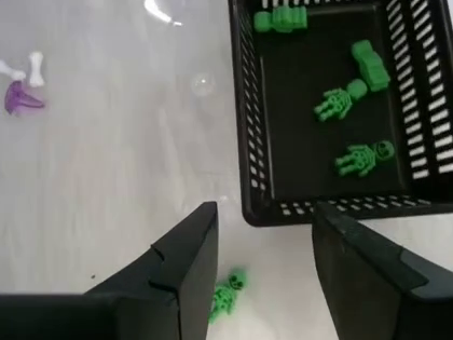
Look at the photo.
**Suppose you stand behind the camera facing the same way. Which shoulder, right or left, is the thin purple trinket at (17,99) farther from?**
Right.

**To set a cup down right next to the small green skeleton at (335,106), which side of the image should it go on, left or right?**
Right.

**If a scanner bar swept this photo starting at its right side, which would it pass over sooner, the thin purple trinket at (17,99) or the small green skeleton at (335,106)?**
The small green skeleton.

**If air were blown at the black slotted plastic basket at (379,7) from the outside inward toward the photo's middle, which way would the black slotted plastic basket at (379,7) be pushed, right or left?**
Left.

